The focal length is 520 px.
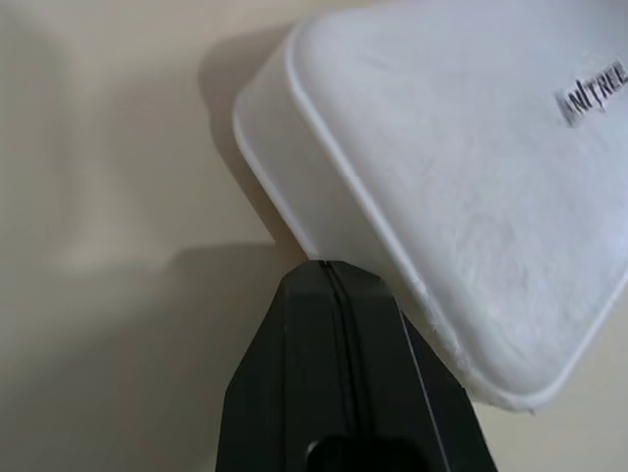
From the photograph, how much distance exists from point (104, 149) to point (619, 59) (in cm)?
14.6

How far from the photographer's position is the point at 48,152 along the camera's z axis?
0.095 m

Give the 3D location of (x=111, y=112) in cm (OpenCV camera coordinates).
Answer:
(-4.1, -2.5, 10.3)

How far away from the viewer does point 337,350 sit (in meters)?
0.066

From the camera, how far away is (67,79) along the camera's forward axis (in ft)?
0.329

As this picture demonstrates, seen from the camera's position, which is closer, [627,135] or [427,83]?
[427,83]

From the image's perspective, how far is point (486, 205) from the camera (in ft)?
0.320

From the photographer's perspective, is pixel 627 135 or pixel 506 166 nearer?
pixel 506 166

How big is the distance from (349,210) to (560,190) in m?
0.053

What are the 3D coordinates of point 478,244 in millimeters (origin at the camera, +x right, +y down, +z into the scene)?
(29, 2, 92)

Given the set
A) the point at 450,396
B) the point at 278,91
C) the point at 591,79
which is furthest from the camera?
the point at 591,79

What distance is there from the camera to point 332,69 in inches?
3.41

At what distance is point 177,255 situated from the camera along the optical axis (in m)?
0.101

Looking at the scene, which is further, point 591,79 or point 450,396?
point 591,79

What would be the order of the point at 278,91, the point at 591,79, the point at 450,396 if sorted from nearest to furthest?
the point at 450,396 → the point at 278,91 → the point at 591,79

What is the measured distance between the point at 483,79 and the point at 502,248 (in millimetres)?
38

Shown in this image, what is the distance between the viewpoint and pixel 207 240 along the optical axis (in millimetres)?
105

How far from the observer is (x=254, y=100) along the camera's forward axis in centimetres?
9.4

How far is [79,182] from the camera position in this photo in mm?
96

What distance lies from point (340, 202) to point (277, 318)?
25mm

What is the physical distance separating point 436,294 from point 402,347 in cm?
2.1

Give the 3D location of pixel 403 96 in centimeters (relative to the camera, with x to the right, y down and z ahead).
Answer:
(1.6, -2.5, 9.5)

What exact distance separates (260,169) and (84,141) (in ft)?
0.114
